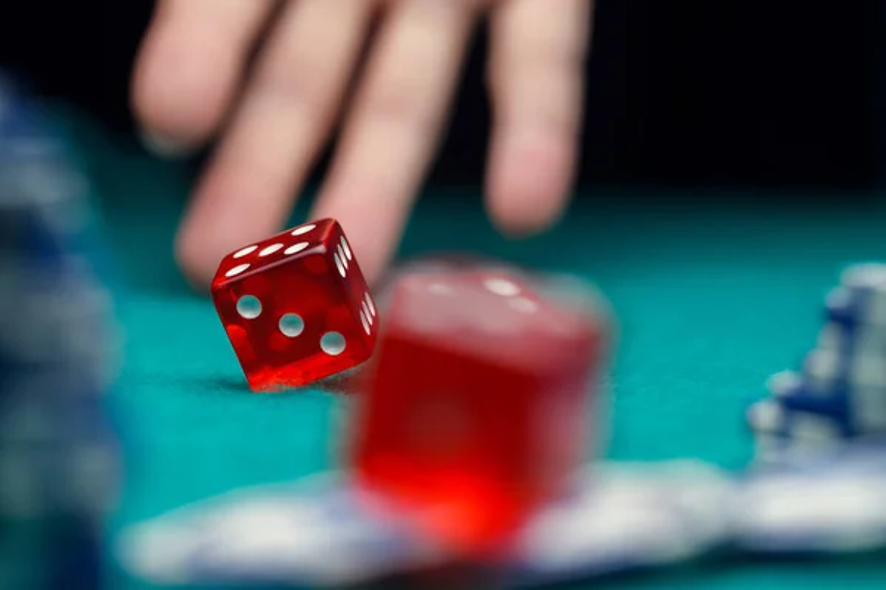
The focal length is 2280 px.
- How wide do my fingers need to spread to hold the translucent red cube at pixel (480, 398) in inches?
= 0.7
